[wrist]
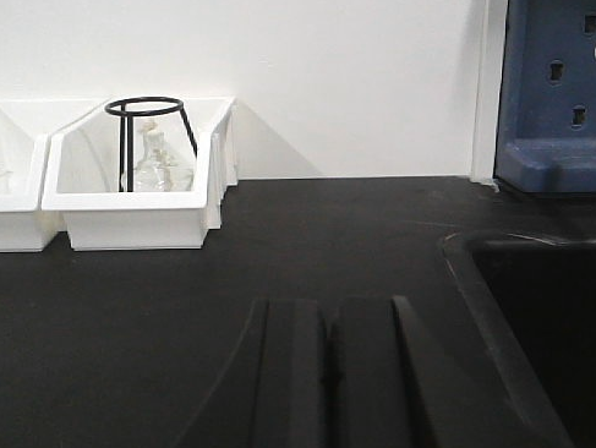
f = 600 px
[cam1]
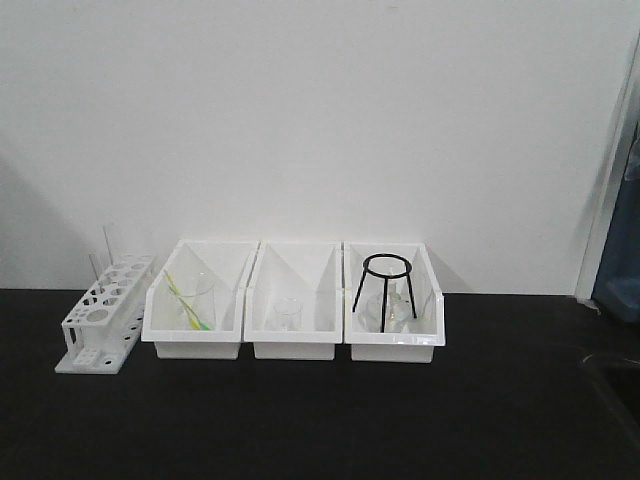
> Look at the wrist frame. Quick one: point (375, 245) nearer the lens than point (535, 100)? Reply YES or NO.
YES
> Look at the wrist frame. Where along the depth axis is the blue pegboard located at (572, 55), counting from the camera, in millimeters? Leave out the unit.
714
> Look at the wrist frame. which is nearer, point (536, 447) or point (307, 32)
point (536, 447)
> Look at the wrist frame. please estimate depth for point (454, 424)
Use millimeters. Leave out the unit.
78
